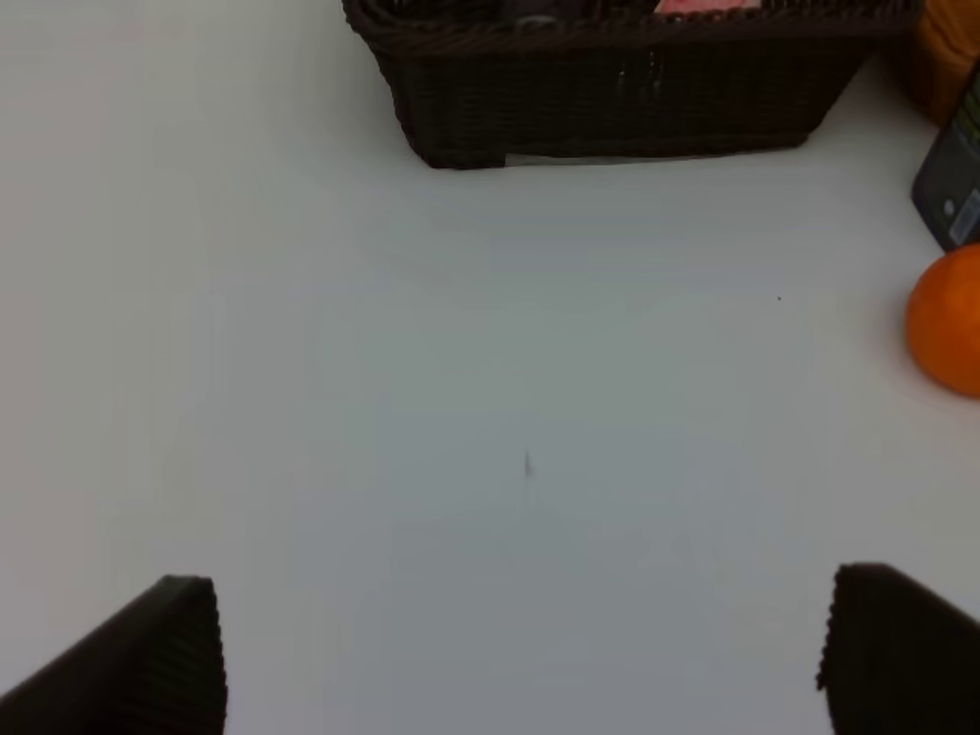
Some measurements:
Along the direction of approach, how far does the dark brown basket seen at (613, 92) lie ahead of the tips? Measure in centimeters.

41.5

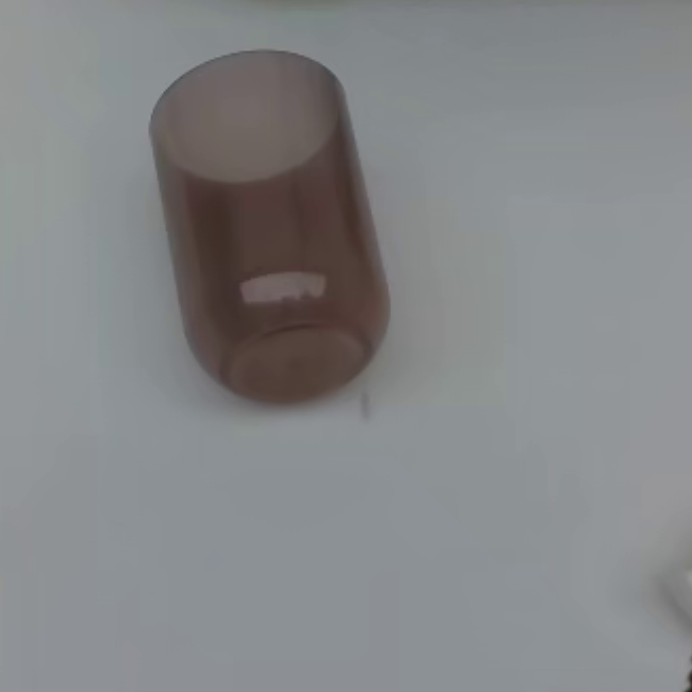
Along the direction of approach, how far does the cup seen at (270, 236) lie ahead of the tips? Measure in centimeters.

26.8

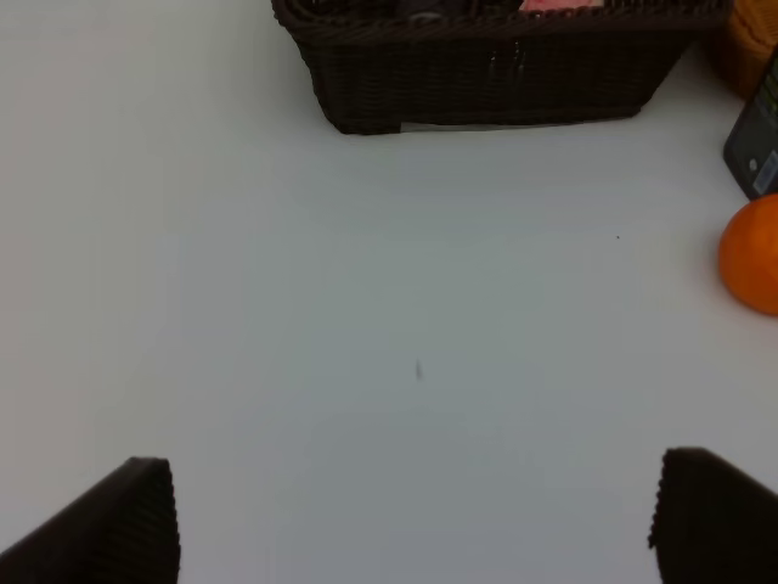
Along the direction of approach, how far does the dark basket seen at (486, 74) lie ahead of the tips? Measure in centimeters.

41.6

